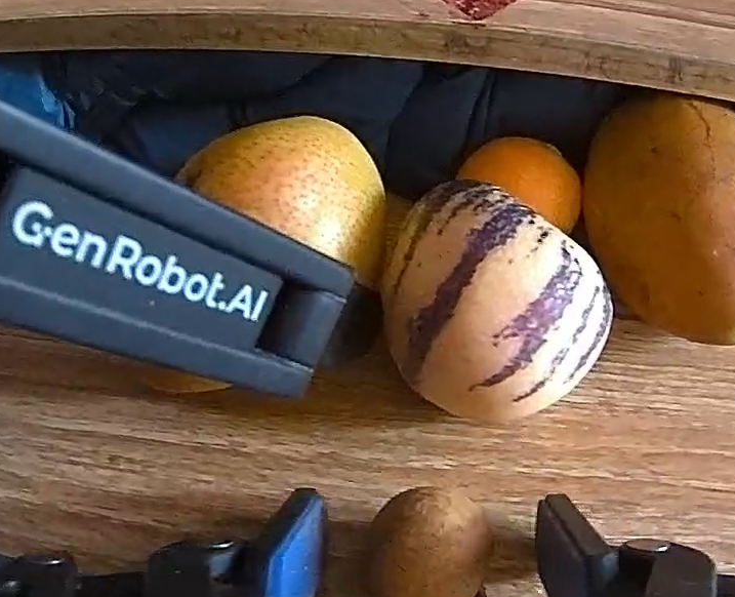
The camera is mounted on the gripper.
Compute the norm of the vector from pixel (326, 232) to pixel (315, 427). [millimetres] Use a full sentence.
A straight line from pixel (326, 232) to pixel (315, 427) would be 50 millimetres long.
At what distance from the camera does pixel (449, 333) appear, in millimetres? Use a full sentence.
From where the picture was taken, pixel (449, 333) is about 153 millimetres away.
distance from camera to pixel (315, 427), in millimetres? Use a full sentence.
In this image, the depth of pixel (315, 427) is roughly 185 millimetres.
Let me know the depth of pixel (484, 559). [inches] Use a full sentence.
Pixel (484, 559) appears at a camera distance of 6 inches.
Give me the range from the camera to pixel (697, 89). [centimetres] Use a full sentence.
Pixel (697, 89) is at a depth of 17 centimetres.
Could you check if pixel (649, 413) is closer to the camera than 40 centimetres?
yes
